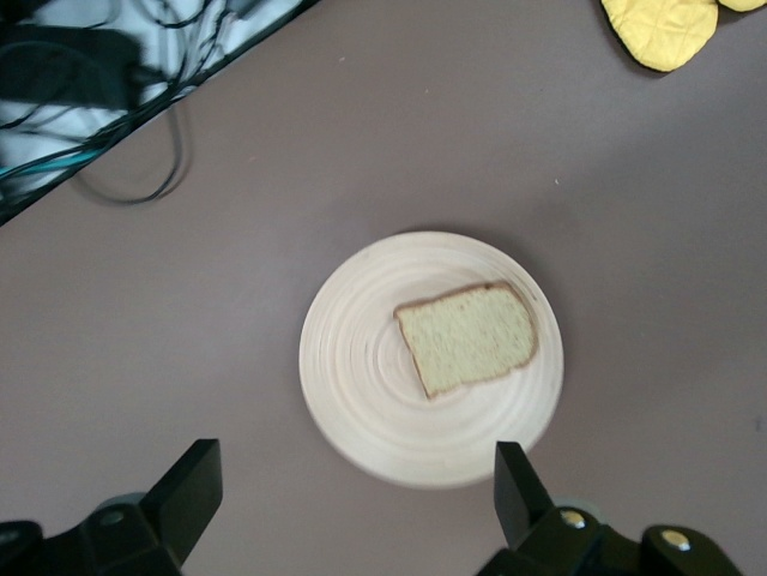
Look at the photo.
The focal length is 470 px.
What side-to-side motion aligns the claw with the toast at (465, 337)?
[a] right 10cm
[b] left 10cm
[a] right 10cm
What is the depth gap between the gripper fingertips and the plate at (361, 366), along the approach direction only?
[a] 19cm
[b] 41cm
[c] 28cm
[d] 13cm
[b] 41cm
In gripper-forward terms, how far away is the toast at (465, 337) from the tips?
[a] 18cm
[b] 53cm
[c] 37cm
[d] 26cm
[c] 37cm
Is the robot's tool lined up with the plate at (361, 366), allowing 3cm of error?
[a] Yes
[b] No
[b] No
